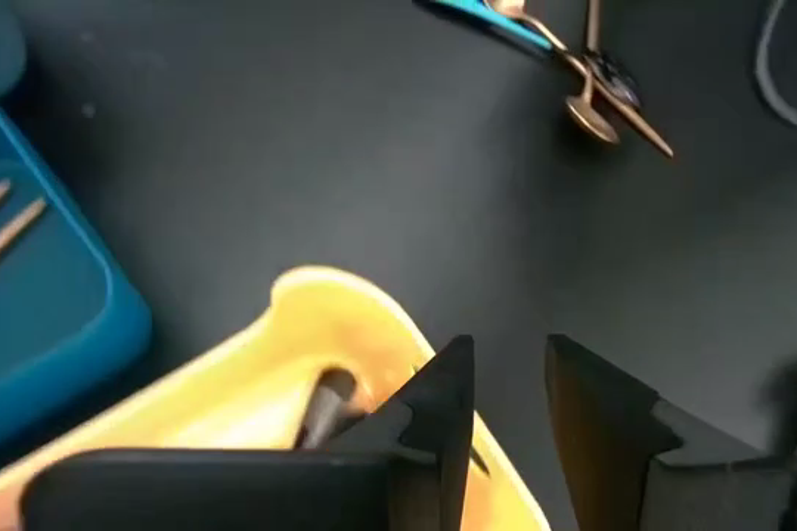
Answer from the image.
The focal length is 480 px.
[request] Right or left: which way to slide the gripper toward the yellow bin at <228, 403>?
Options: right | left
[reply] left
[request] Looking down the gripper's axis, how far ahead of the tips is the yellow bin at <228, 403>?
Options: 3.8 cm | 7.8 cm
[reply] 7.8 cm
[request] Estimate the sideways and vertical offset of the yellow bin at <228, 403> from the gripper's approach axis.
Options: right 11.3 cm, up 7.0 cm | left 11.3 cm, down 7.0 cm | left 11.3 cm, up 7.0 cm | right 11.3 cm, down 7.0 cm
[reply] left 11.3 cm, down 7.0 cm
